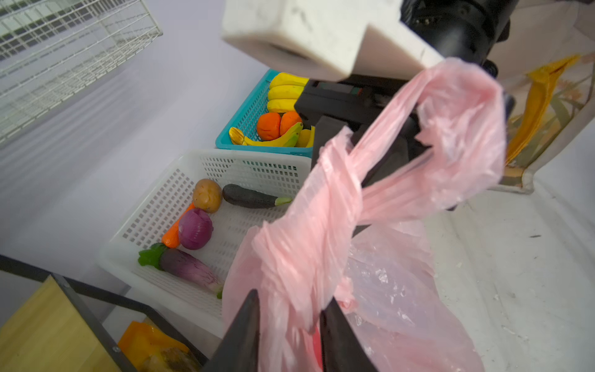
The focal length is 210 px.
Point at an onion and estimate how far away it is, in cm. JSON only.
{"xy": [195, 228], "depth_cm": 39.2}
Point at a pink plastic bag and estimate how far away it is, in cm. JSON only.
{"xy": [461, 138], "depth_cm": 7.1}
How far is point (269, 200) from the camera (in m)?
0.423
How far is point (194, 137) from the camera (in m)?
0.512
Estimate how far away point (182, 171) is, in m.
0.481
